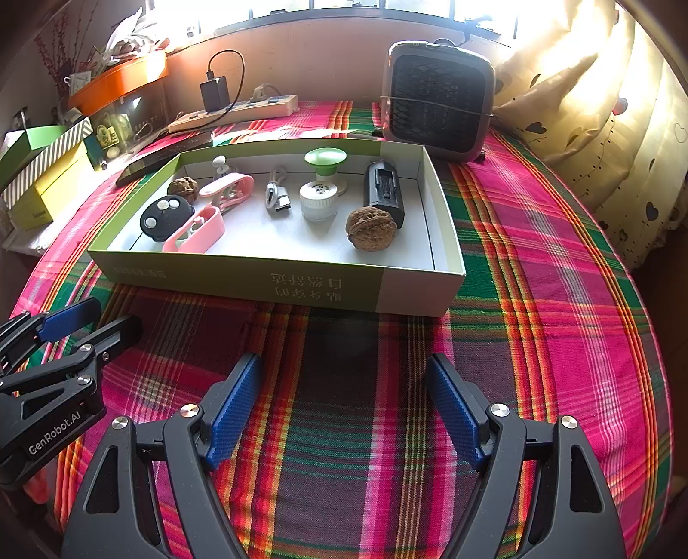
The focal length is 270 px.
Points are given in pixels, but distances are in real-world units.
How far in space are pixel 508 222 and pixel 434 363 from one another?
0.162 meters

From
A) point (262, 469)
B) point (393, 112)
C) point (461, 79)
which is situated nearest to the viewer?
point (262, 469)

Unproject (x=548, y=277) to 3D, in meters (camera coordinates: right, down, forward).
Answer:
(0.154, -0.009, 0.154)

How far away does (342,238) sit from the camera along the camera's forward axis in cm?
17.0

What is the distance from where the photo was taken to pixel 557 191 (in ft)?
0.805

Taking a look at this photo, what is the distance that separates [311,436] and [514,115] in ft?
1.864

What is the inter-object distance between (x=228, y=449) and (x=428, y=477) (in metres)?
0.081

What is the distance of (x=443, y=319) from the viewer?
135mm

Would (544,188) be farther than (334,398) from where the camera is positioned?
Yes

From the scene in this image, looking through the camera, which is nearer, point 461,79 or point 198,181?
point 461,79

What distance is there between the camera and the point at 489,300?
14.2 centimetres

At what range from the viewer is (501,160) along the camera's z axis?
28.0 centimetres

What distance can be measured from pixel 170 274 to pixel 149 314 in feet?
0.123

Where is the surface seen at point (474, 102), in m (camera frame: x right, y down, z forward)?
(0.129, -0.181, 0.186)

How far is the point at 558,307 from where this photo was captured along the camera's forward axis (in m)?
0.138

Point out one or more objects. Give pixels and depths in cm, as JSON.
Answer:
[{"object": "black battery pack", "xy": [384, 189], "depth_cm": 17.0}, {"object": "black round gadget", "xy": [166, 217], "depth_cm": 16.4}]

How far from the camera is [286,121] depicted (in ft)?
1.124

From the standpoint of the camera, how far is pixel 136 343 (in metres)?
0.124
